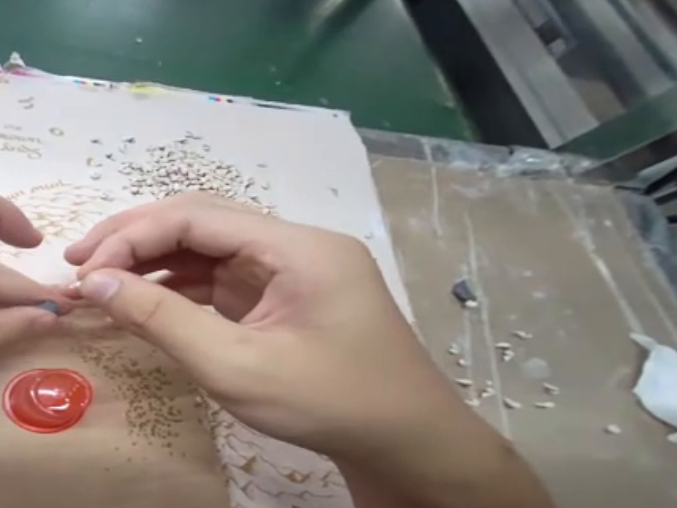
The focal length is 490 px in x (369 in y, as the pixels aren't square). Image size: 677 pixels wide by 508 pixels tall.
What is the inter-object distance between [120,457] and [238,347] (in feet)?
0.328

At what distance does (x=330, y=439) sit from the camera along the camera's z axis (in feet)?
0.552

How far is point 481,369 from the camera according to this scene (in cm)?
37.5

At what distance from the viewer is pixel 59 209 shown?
10.26 inches

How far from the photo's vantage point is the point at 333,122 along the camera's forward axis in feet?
1.437

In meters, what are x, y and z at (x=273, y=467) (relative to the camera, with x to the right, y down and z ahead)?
(-0.017, 0.131, 0.249)

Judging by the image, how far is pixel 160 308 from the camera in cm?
16.4

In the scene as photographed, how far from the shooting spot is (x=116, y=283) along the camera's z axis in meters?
0.168

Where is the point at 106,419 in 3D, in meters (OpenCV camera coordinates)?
(-0.083, 0.094, 0.203)

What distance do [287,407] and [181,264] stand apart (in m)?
0.090

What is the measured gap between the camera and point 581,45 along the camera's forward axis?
70.1cm

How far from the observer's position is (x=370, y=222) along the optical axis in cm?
39.5

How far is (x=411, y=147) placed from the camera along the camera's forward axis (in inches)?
18.72

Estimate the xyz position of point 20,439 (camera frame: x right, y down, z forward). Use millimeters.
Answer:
(-110, 99, 171)
